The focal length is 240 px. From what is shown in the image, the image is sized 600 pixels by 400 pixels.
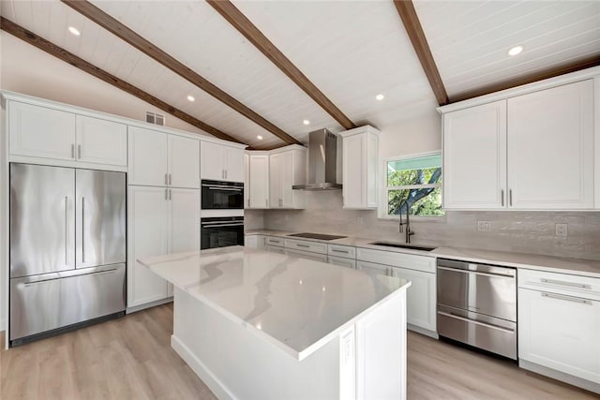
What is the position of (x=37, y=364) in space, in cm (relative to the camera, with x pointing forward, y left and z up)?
(204, 219, -137)

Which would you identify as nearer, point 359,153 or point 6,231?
point 6,231

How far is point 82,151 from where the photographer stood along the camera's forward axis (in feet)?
8.66

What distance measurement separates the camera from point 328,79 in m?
2.84

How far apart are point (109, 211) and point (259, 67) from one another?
2375 mm

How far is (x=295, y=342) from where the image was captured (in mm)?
792

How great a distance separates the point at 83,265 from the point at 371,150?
146 inches

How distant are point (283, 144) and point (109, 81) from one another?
9.01ft

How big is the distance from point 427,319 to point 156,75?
438 centimetres

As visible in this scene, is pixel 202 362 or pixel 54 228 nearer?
pixel 202 362

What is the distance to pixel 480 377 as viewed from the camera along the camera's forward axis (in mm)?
1919

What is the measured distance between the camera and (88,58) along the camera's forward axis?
3.13 meters

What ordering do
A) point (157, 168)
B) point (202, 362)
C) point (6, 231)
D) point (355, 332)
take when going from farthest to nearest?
point (157, 168) → point (6, 231) → point (202, 362) → point (355, 332)

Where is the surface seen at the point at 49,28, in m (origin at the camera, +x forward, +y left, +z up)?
(2.71, 2.78, 1.90)

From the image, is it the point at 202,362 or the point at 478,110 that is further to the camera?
the point at 478,110

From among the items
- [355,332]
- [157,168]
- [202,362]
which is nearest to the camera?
[355,332]

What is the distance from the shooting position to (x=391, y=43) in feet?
7.36

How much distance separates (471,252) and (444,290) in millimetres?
501

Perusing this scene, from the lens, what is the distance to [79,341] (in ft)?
7.87

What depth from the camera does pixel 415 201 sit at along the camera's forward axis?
3303 millimetres

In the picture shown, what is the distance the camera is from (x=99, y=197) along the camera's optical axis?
2734 mm

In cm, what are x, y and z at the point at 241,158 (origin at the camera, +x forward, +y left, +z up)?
(412, 99, 69)

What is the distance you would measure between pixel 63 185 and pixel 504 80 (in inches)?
178
